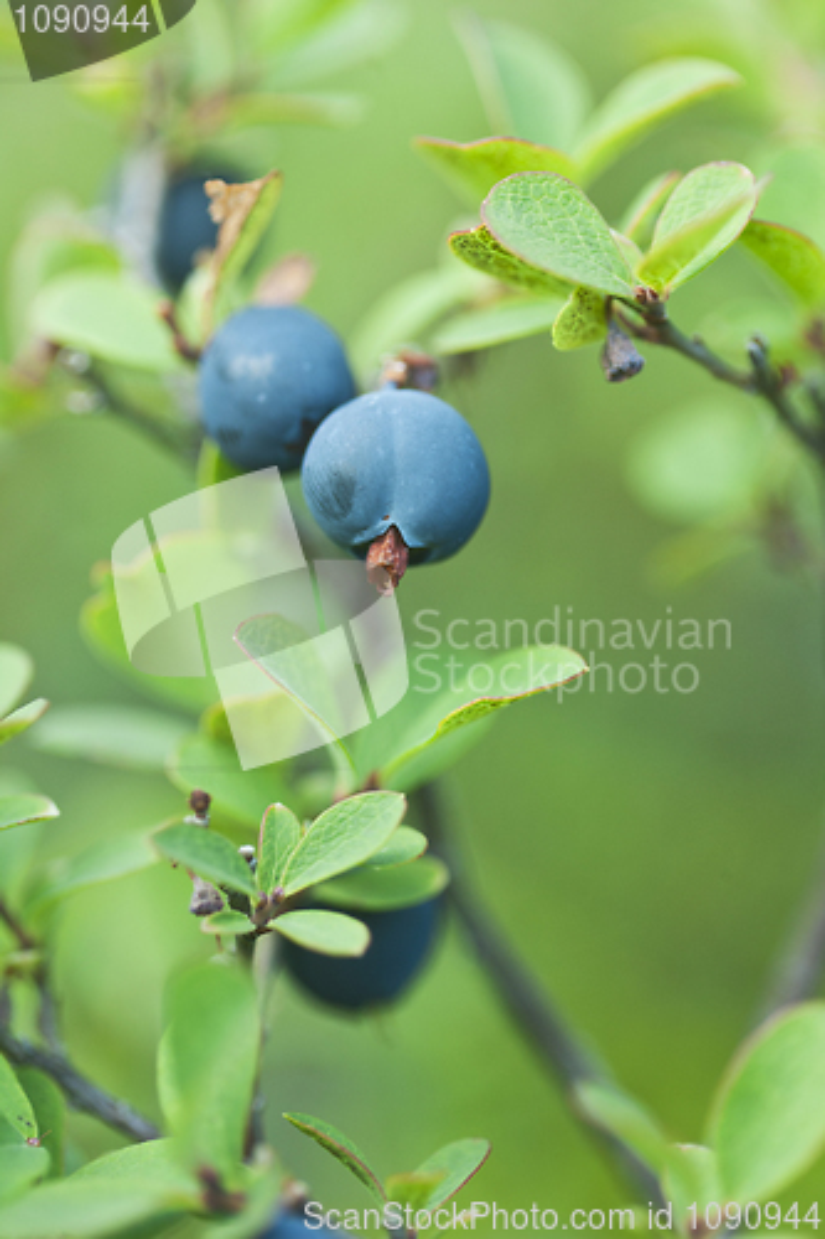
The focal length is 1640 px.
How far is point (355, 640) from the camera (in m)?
0.079
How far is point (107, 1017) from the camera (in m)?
0.121
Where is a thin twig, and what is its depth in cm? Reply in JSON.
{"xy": [528, 997], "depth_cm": 9.4}
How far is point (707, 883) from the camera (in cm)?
14.0
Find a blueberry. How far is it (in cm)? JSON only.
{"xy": [397, 474], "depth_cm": 7.0}
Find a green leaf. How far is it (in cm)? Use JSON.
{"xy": [211, 1066], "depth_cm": 6.2}
